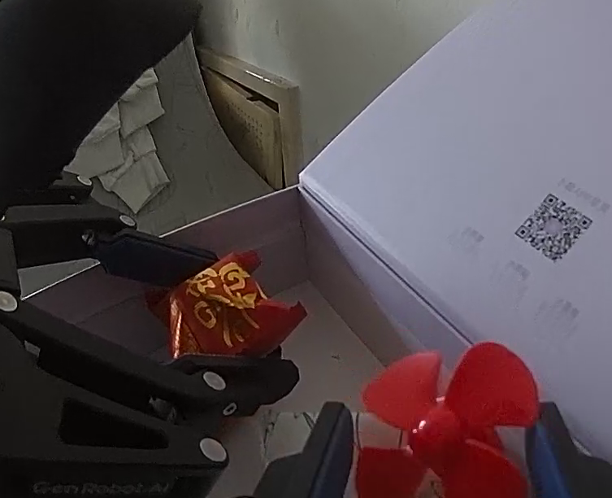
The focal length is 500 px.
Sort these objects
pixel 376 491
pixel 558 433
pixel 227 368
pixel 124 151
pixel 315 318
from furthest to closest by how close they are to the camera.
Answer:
pixel 124 151
pixel 315 318
pixel 227 368
pixel 376 491
pixel 558 433

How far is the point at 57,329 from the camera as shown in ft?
0.373

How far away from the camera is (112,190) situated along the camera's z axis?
74.5cm

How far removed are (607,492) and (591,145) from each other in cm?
12.3

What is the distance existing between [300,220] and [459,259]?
0.092 metres

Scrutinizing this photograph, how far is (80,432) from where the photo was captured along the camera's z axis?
0.097 m

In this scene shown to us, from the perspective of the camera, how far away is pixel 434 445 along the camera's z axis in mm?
97

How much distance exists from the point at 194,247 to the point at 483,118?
12.6 cm

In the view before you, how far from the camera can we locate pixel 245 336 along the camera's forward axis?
0.557ft

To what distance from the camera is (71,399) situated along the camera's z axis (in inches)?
3.76

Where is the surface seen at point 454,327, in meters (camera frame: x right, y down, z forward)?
(0.047, 0.025, 0.154)

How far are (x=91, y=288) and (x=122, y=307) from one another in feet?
0.056

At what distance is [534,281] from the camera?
0.462 ft

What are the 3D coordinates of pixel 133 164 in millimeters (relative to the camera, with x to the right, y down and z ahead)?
(-277, -132, 754)

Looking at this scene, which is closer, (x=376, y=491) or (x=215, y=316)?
(x=376, y=491)

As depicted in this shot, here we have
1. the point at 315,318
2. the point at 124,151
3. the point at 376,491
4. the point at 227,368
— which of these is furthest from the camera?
the point at 124,151

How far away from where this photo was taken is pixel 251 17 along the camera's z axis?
793mm

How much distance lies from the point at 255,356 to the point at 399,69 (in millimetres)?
460

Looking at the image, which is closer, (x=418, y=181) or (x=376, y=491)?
(x=376, y=491)

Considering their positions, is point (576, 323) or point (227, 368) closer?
point (576, 323)

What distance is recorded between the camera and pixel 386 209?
7.45 inches

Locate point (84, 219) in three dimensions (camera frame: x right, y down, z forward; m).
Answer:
(-0.080, -0.011, 0.166)

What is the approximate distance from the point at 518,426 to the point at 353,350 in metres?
0.122
